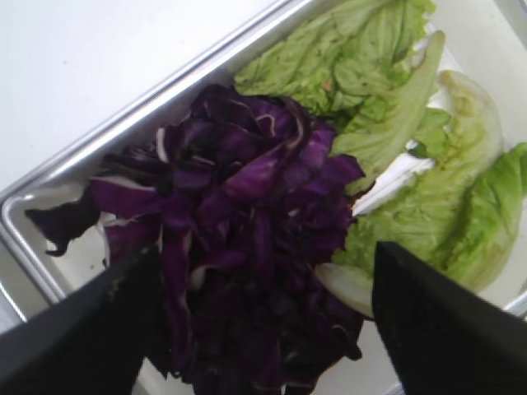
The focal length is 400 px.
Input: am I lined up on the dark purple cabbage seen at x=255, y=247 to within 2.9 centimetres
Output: Yes.
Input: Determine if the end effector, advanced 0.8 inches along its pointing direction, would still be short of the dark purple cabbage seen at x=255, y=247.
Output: Yes.
